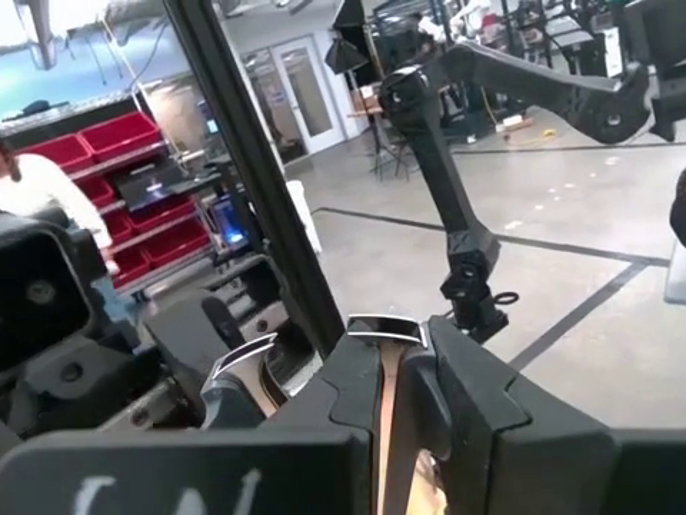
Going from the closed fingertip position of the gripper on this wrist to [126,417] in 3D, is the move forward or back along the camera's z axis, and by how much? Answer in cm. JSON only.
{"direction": "forward", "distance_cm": 5.1}

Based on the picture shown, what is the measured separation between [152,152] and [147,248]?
2.699 feet

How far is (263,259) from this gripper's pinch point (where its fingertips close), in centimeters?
12.0

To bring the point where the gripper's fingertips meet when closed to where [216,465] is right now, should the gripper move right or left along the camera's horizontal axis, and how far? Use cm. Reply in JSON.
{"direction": "left", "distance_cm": 2.4}

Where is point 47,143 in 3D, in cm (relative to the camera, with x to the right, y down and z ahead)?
(-239.9, -92.5, 385.0)

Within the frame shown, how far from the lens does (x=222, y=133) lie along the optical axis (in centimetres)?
47.6

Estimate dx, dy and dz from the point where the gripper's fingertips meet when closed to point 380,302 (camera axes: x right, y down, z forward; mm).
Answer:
(218, 253, 2692)

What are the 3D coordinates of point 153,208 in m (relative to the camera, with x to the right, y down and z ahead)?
(-1.593, -0.415, 3.968)

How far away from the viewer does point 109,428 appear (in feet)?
0.512

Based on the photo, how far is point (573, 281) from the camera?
7.606 ft

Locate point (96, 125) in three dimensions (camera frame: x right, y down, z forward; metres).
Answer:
(-2.077, -1.116, 3.982)

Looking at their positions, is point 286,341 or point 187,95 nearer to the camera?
point 286,341

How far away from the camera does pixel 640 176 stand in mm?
3207

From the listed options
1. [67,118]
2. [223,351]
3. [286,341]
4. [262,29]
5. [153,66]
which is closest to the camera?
[223,351]

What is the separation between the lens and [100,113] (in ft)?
13.355

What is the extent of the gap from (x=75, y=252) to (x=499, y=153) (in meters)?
5.289

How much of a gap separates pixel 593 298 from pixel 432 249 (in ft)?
4.175

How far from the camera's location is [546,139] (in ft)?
15.903

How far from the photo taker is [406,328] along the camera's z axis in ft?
0.313

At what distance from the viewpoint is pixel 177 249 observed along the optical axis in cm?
404.3

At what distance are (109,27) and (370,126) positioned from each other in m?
2.918

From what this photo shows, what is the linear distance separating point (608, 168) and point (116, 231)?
13.257 feet

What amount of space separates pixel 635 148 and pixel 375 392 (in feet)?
14.962

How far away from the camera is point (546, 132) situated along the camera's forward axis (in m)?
5.059

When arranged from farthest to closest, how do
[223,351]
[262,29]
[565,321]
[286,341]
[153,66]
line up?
[262,29]
[153,66]
[565,321]
[286,341]
[223,351]

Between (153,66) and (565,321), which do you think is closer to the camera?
(565,321)

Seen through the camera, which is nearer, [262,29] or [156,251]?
[156,251]
